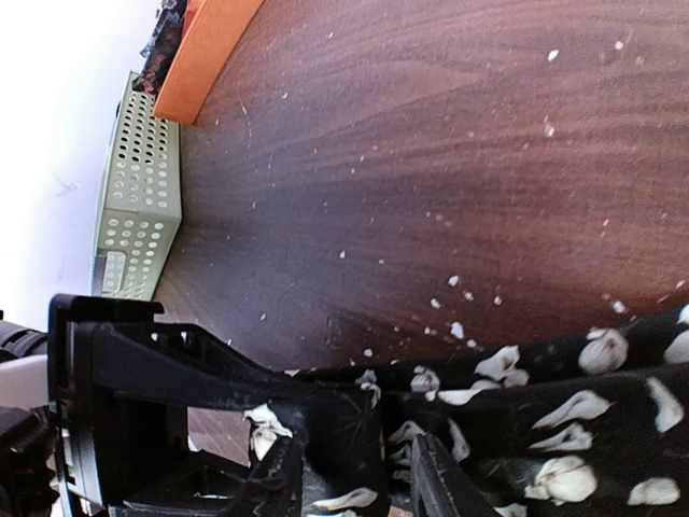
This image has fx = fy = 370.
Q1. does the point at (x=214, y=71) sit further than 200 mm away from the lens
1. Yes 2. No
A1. 1

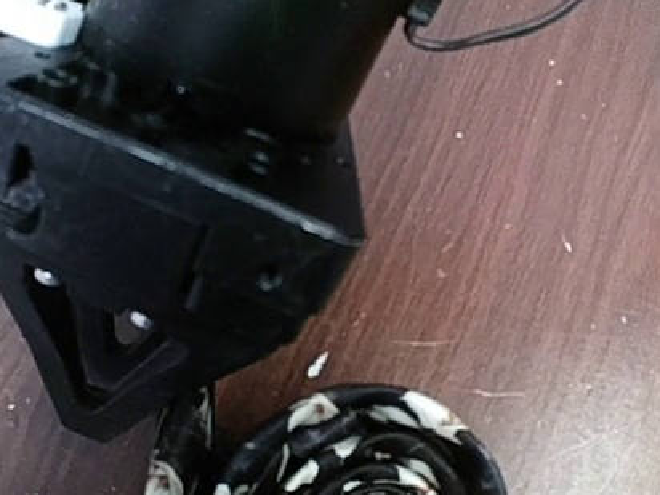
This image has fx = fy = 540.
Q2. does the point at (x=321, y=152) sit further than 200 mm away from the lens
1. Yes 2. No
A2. 2

